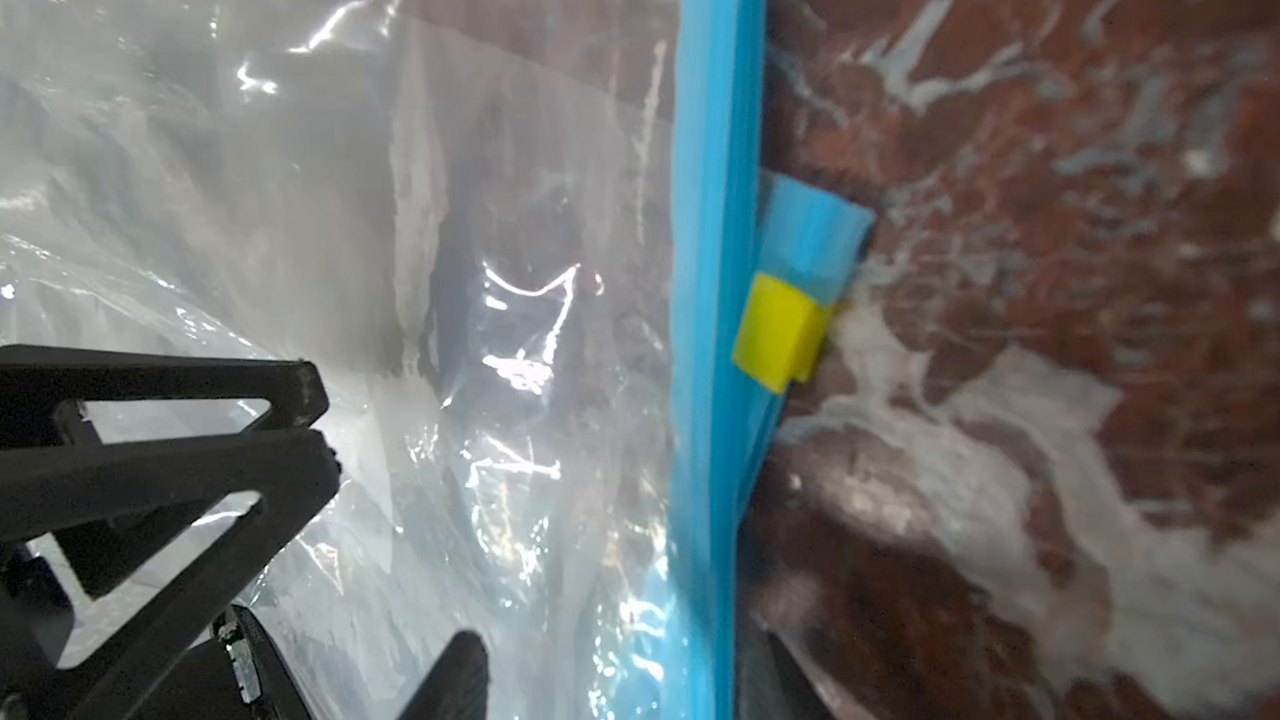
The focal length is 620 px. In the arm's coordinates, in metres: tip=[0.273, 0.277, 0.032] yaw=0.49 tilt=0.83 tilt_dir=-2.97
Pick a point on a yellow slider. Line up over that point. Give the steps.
Yellow slider: at (778, 329)
Where the gripper would land: (681, 606)
Error right in the image: about 0.013 m
Error up in the image: about 0.048 m
Image right, in the arm's axes = (cos(yaw), sin(yaw)) = (cos(0.49), sin(0.49)) = (0.882, 0.471)
Image up, in the arm's axes = (-sin(yaw), cos(yaw)) = (-0.471, 0.882)
Move = error right * image right + error up * image up = 0.013 * (0.882, 0.471) + 0.048 * (-0.471, 0.882) = (-0.011, 0.048) m
New position = tip + move = (0.273, 0.277) + (-0.011, 0.048) = (0.262, 0.325) m
Distance to move = sqrt((-0.011)^2 + 0.048^2) = 0.049 m
Lined up before moving (within 0.02 m)? 0.049 >= 0.02, so no
